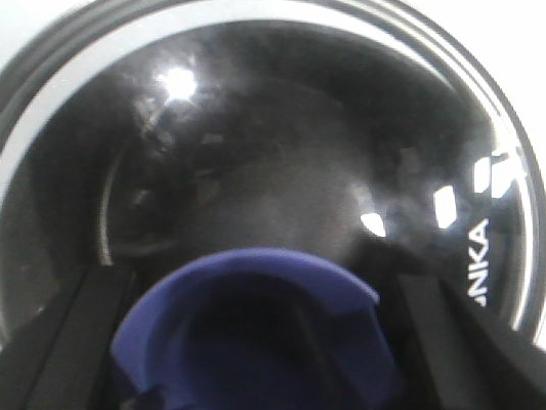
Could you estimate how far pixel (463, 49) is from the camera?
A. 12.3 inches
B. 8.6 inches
B. 8.6 inches
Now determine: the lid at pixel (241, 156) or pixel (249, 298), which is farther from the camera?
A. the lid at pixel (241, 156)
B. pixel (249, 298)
A. the lid at pixel (241, 156)
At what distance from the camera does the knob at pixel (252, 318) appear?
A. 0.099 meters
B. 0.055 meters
A. 0.099 meters
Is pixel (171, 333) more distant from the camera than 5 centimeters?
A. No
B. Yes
B. Yes
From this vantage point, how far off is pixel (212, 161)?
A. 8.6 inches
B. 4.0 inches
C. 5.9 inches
A. 8.6 inches
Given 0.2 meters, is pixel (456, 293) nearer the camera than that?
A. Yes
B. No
A. Yes
